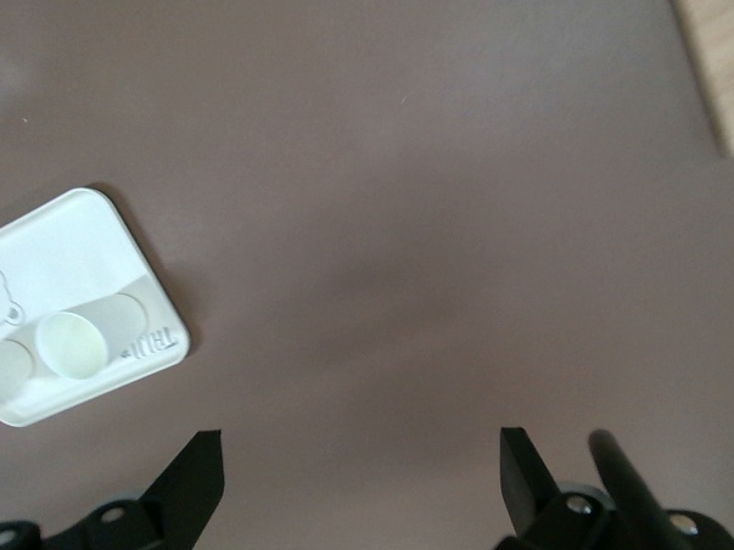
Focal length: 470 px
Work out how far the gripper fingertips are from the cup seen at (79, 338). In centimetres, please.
44.8 centimeters
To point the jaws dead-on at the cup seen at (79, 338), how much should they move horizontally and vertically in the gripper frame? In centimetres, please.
31.0 centimeters left and 5.4 centimeters down
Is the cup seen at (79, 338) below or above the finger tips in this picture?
above
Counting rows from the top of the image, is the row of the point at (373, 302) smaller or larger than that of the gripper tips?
smaller
